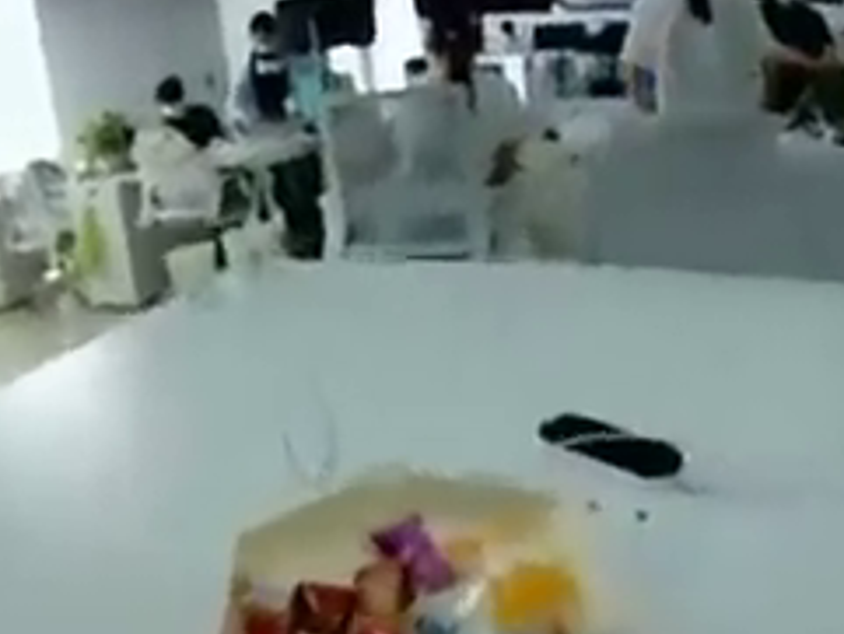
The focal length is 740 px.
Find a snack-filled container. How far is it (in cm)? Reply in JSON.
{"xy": [407, 583], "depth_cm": 39.6}
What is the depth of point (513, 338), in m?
0.774
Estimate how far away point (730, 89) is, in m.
2.014
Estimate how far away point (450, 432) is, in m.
0.598
